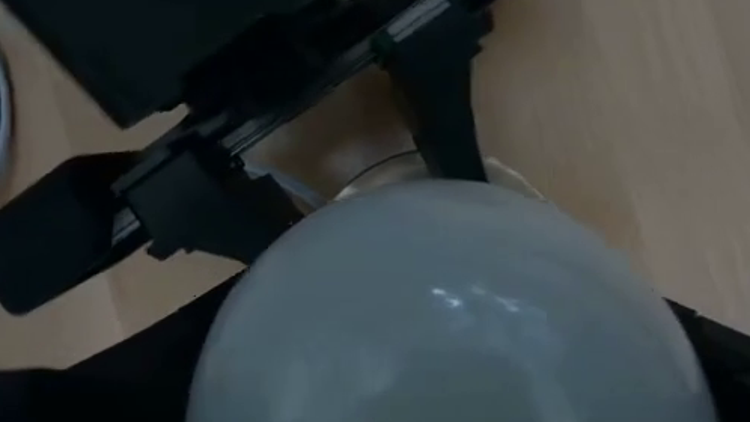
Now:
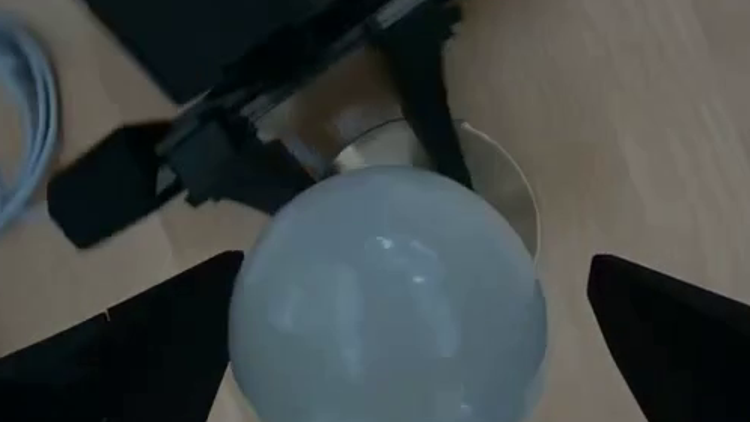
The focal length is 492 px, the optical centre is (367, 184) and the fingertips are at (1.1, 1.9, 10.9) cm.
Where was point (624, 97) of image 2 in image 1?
[645, 148]
